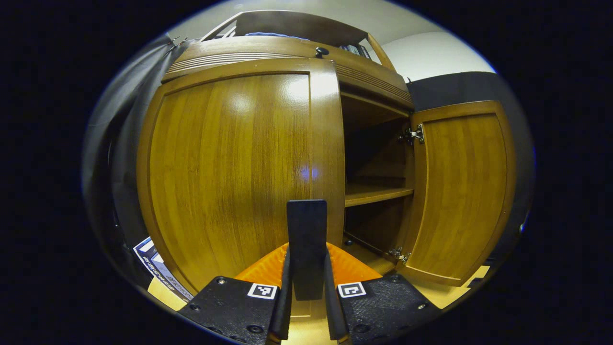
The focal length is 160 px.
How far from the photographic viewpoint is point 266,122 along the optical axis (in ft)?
0.499

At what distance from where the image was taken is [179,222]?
13.0 cm

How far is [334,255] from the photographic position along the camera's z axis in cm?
11.1

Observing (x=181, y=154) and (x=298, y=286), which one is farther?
(x=181, y=154)

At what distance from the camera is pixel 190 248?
0.131m

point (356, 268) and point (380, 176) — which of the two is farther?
point (380, 176)

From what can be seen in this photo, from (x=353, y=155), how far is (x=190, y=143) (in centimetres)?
48.1

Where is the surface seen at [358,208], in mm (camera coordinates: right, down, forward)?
(195, 138, 535)

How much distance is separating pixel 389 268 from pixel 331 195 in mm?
411

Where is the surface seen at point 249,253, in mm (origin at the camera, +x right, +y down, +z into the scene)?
(-62, 98, 141)

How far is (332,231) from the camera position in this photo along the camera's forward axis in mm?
144

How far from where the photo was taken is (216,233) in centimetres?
14.0

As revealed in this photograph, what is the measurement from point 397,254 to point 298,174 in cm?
41.8

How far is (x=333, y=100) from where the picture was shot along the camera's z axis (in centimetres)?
15.3

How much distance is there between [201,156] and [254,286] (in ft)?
0.498

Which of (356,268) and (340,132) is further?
(340,132)

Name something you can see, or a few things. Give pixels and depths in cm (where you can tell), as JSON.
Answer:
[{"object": "bare inner shelf", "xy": [376, 194], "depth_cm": 27.2}, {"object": "printed box", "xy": [153, 263]}]

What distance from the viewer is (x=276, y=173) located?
0.504 feet
